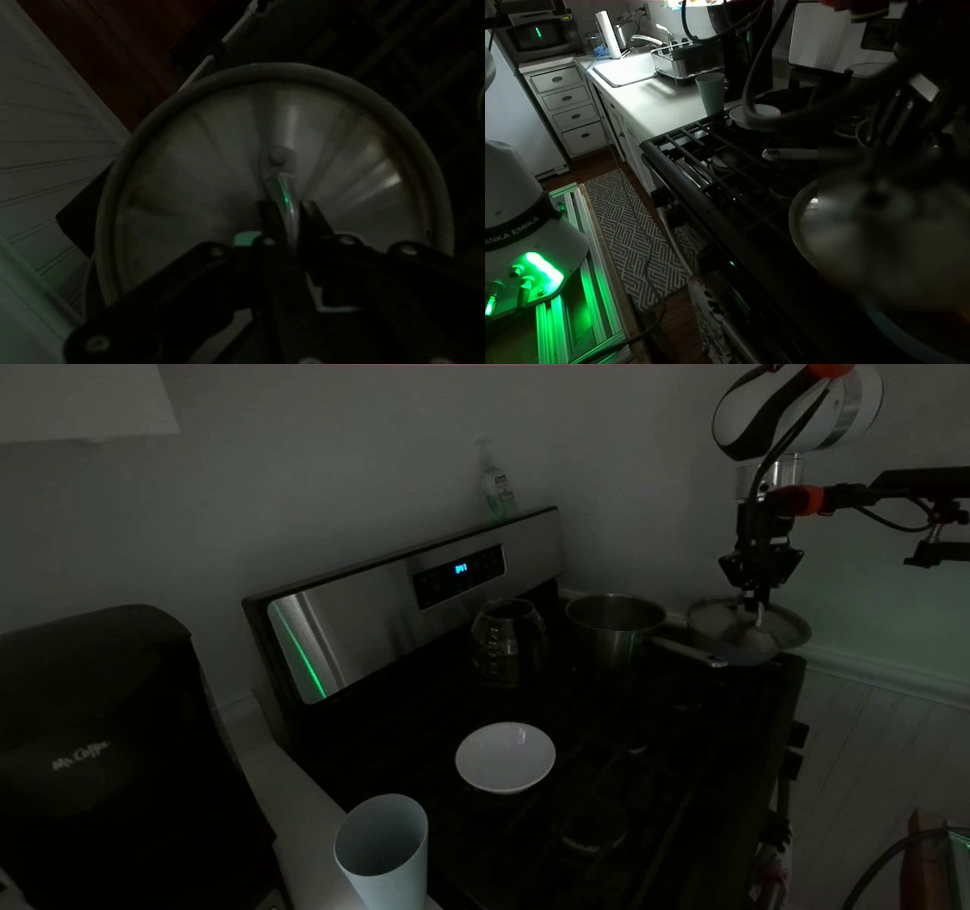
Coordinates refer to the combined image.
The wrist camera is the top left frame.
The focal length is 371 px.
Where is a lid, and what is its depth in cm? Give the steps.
Location: (198, 157)
Edge pixels: (102, 196), (429, 148)
Size in the image = √((429 - 102)² + (196 - 148)²) = 331 px
Real size ≈ 16.8 cm
Depth = focal length · real size / size in the image = 371 · 16.8 / 331 = 18.8 cm
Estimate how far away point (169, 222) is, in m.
0.193
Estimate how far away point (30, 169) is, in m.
0.532
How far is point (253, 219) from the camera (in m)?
0.186
